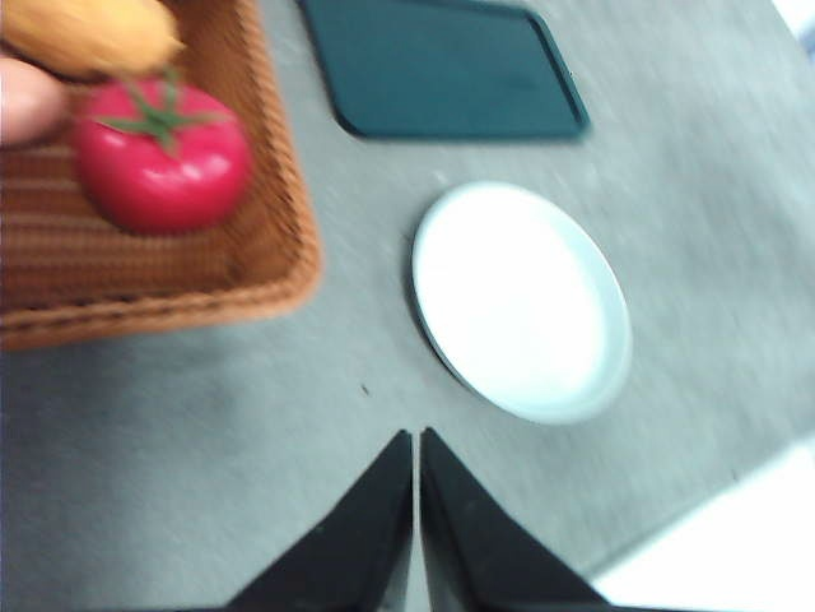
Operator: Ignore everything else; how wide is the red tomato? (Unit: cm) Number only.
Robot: 8.1
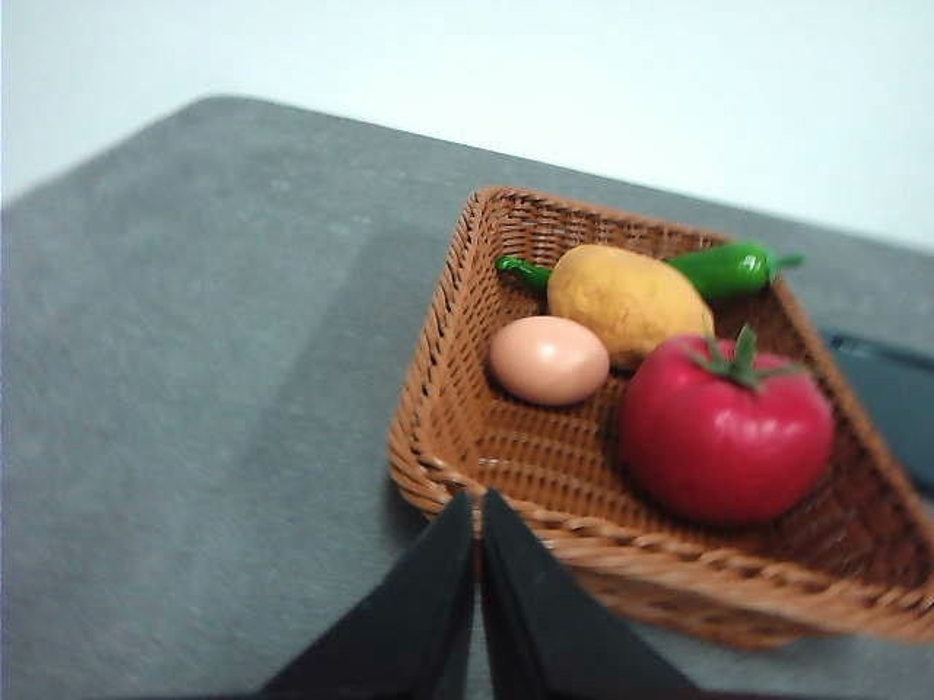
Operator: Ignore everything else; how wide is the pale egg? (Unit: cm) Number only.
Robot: 6.0
